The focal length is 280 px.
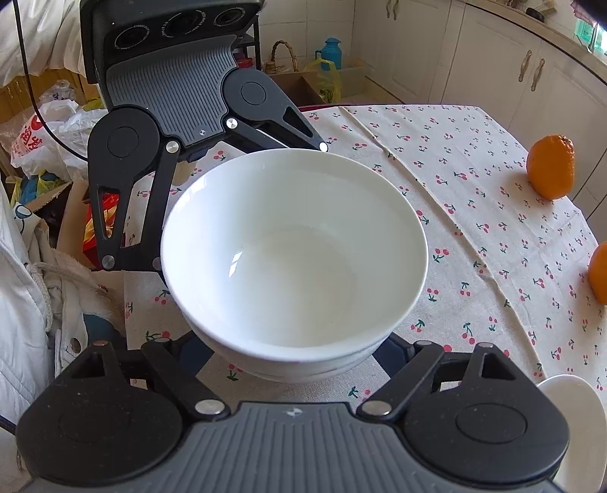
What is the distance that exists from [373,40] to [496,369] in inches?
71.66

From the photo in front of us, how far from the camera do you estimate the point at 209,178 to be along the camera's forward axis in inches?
4.80

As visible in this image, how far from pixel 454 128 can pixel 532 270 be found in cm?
24.3

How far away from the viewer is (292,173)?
13.8cm

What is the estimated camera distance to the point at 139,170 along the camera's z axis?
0.124 metres

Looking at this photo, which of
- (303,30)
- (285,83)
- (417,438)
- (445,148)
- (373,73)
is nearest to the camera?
(417,438)

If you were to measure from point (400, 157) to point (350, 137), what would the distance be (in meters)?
0.063

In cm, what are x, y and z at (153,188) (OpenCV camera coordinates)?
(-7.2, -3.7, 13.0)

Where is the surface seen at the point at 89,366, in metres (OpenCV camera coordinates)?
(-0.065, 0.034, 0.068)

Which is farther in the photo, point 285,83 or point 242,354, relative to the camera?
point 285,83

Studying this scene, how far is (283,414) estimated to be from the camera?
0.177ft

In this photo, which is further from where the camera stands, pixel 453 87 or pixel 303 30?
pixel 303 30

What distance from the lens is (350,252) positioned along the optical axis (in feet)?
0.460

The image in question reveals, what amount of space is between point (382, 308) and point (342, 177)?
0.068 meters

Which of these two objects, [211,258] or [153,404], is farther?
[211,258]

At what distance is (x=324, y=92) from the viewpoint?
1155 millimetres

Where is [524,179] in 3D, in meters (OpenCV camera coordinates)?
(0.328, -0.115, 0.290)

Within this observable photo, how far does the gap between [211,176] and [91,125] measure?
743mm

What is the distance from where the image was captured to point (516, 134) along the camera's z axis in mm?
737

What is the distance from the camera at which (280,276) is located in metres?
0.140

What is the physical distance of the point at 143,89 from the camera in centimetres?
11.8

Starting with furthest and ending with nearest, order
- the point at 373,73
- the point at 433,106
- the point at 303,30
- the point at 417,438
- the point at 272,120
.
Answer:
the point at 373,73
the point at 303,30
the point at 433,106
the point at 272,120
the point at 417,438

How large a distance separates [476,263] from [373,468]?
23.4 cm
